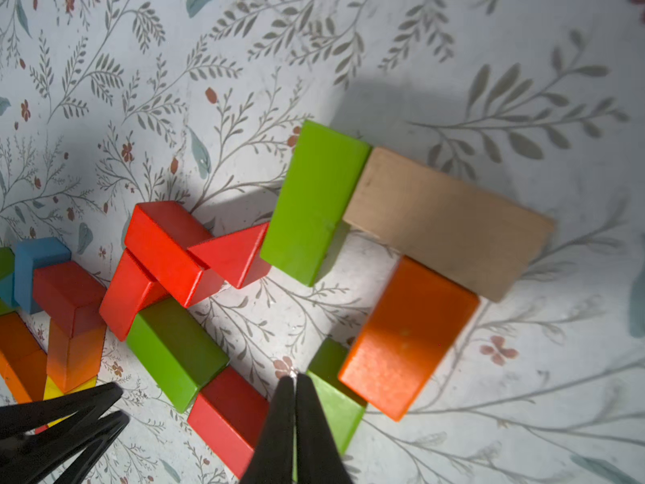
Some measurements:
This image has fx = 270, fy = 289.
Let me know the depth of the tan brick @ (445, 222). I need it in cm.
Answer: Around 9.8 cm
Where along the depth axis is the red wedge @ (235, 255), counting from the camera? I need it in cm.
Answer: Around 13.1 cm
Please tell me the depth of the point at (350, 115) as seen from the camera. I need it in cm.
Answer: Around 13.0 cm
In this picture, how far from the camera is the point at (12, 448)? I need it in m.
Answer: Around 0.145 m
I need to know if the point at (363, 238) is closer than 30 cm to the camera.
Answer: Yes
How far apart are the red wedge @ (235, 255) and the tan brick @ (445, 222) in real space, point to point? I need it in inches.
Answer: Around 3.6 in
